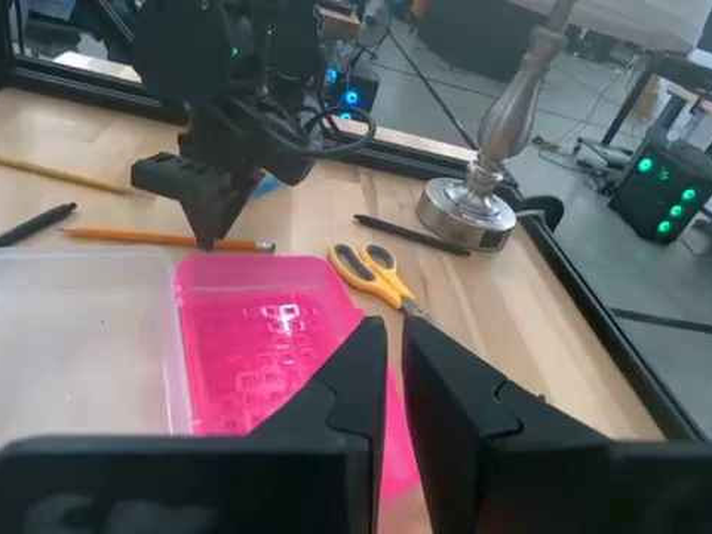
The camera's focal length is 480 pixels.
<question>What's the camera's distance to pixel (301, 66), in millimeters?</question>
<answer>600 millimeters</answer>
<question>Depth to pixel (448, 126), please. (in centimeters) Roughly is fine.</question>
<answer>389 centimeters</answer>
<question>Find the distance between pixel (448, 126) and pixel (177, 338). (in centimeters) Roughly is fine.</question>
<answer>386 centimeters</answer>
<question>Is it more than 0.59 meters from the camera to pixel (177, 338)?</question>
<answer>No</answer>
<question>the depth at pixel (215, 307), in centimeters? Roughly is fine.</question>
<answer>39 centimeters</answer>
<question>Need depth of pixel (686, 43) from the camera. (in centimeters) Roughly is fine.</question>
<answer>44 centimeters</answer>
